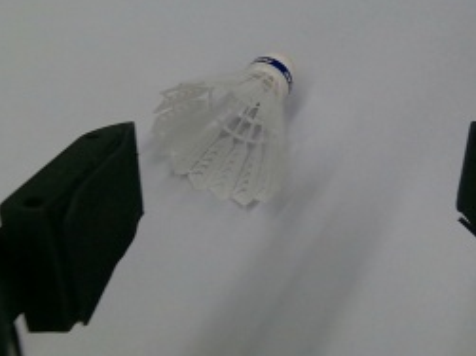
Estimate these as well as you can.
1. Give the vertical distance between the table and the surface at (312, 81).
Approx. 0.0 in
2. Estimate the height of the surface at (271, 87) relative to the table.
Approx. 1.0 in
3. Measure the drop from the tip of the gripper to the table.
Approx. 3.4 in
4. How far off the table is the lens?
Approx. 7.3 in
